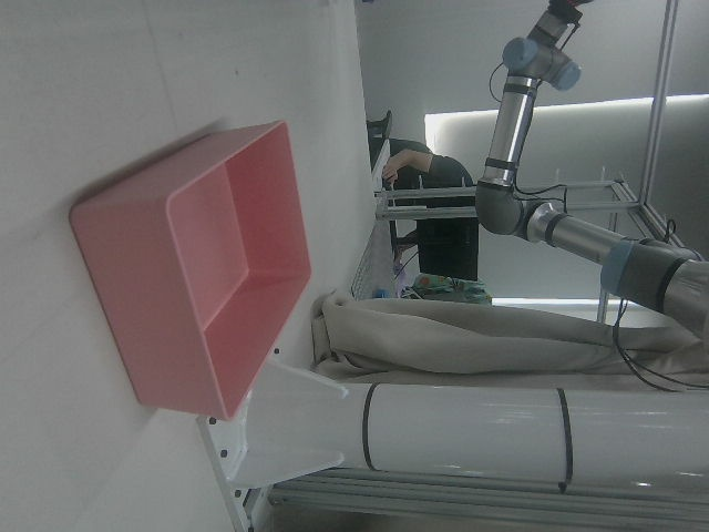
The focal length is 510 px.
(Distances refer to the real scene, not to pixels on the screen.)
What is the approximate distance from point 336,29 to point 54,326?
3.858 ft

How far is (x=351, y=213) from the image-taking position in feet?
4.981

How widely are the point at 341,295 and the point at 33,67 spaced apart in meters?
0.907

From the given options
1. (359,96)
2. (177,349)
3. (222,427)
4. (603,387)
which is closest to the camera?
(177,349)

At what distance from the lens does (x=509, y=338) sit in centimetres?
108.7

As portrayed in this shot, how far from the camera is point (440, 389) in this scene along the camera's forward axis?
73.8 cm

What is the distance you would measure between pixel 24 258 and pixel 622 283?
1003 millimetres

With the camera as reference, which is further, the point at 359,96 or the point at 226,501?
the point at 359,96

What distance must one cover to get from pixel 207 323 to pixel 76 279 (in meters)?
0.233

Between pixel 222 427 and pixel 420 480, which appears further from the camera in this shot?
pixel 420 480

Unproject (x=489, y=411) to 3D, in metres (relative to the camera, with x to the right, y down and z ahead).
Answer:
(0.176, 0.198, 0.682)

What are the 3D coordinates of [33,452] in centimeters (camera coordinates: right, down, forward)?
(-25.4, 14.9, 40.0)

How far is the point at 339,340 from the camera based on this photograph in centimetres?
109.4

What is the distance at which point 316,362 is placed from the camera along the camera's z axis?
3.712 ft

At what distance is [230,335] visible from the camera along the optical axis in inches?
25.31

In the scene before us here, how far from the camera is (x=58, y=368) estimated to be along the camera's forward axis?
16.78 inches

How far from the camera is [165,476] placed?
57.6cm

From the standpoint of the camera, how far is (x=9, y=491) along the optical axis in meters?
0.376

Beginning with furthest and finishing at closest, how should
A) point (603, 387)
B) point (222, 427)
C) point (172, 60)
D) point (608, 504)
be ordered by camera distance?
point (603, 387) > point (608, 504) > point (222, 427) > point (172, 60)

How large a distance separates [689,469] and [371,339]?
592 mm

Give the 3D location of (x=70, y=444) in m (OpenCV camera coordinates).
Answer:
(-0.246, 0.156, 0.439)

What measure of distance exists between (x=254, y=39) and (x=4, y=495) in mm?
715

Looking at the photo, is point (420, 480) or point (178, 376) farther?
point (420, 480)
